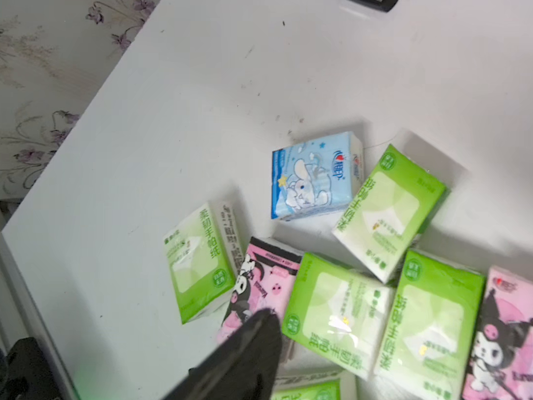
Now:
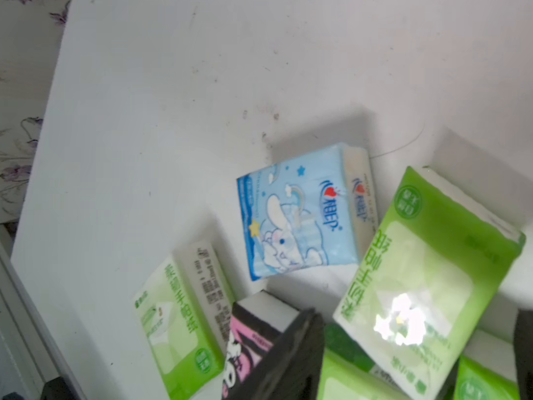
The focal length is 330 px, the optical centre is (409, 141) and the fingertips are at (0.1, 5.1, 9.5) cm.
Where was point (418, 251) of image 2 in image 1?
[391, 187]
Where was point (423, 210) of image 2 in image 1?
[396, 165]
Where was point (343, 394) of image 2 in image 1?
[329, 281]
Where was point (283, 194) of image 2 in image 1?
[308, 158]
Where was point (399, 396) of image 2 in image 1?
[367, 277]
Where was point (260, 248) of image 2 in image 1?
[284, 192]
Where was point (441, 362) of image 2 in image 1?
[396, 250]
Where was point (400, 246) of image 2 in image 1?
[380, 185]
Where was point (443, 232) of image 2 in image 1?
[406, 177]
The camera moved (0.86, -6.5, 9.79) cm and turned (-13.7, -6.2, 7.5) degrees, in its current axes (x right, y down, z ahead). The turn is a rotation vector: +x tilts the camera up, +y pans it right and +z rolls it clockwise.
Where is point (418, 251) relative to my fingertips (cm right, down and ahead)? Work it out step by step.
In image 1: (391, 187)
Lens distortion: small
Without the rotation = (391, 187) rotated by (13.7, 6.2, -7.5) degrees = (428, 107)
Parallax in y = 107 - 251 = -144 px
Pixels from centre = 107 - 141 = -34 px
Depth = (focal length · move down - pixels from centre · move ahead) / parallax = (330 · (-6.5) - (-34) · 9.79) / (-144) = (-2145 - (-332.86)) / (-144) = -1812.14 / (-144) = 12.6 cm
Right of the camera ≈ 0.4 cm
Down from the camera ≈ 3.9 cm
Offset = (right, down, depth) - fingertips = (0.4, 3.9, 12.6) - (0.1, 5.1, 9.5) = (0.3, -1.2, 3.1) cm
Between the fingers? no
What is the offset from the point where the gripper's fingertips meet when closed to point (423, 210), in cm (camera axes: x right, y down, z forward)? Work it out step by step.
In image 1: (396, 165)
Lens distortion: small
Without the rotation = (396, 165) rotated by (13.7, 6.2, -7.5) degrees = (430, 85)
Parallax in y = 85 - 210 = -125 px
Pixels from centre = 85 - 141 = -56 px
Depth = (focal length · move down - pixels from centre · move ahead) / parallax = (330 · (-6.5) - (-56) · 9.79) / (-125) = (-2145 - (-548.24)) / (-125) = -1596.76 / (-125) = 12.8 cm
Right of the camera ≈ 0.5 cm
Down from the camera ≈ 2.5 cm
Offset = (right, down, depth) - fingertips = (0.5, 2.5, 12.8) - (0.1, 5.1, 9.5) = (0.4, -2.6, 3.3) cm
Between the fingers? no
